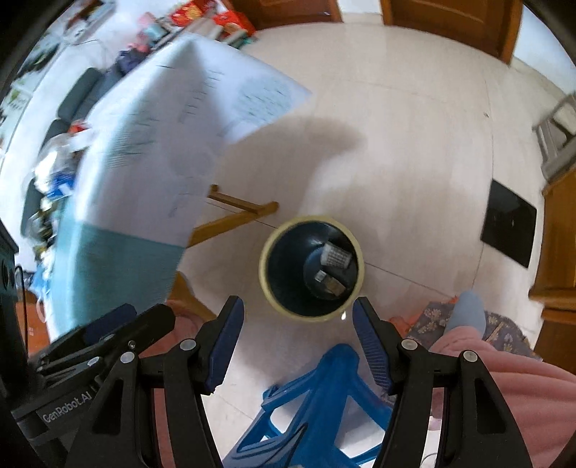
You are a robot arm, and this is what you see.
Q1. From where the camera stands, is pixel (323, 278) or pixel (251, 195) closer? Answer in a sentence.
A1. Pixel (323, 278) is nearer the lens.

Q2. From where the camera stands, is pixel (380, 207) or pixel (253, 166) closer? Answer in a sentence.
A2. Pixel (380, 207) is nearer the lens.

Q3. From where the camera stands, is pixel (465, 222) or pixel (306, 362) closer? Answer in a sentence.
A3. Pixel (465, 222) is nearer the lens.

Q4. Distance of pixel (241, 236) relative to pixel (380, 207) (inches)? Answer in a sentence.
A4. It's about 24.8 in.

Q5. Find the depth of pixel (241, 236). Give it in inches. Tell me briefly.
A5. Looks like 39.7 in.

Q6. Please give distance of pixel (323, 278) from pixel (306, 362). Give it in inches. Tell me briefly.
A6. Estimated: 14.7 in.

